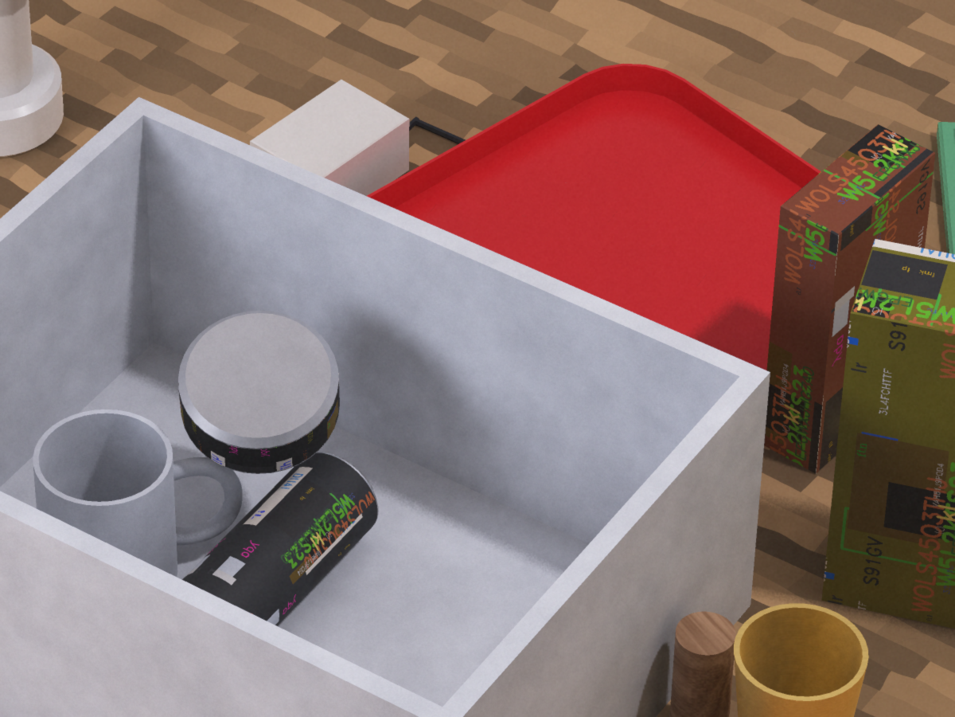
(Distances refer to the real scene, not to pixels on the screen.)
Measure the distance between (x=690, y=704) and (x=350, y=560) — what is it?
0.223 m

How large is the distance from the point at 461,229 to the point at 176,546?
0.327 metres

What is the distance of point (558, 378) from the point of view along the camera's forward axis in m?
2.279

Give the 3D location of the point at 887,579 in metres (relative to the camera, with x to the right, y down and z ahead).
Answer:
(0.219, 0.118, 2.294)

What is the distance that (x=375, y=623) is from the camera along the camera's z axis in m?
2.297

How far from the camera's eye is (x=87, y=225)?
2.340 m

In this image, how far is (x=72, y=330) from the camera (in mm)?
2372

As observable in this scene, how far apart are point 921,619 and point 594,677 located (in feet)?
0.781

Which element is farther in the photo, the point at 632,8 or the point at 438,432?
the point at 632,8

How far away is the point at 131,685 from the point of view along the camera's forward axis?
2.141 meters

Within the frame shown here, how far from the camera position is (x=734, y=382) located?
7.202 ft

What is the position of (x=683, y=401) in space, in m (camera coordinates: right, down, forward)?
(0.107, 0.023, 2.235)

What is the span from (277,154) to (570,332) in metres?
0.336

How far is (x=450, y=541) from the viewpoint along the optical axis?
7.691 ft

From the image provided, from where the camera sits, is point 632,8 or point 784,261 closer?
point 784,261

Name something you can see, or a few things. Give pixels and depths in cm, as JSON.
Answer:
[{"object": "box", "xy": [829, 280], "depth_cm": 229.8}]

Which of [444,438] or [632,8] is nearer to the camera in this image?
[444,438]

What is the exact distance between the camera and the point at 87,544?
82.73 inches
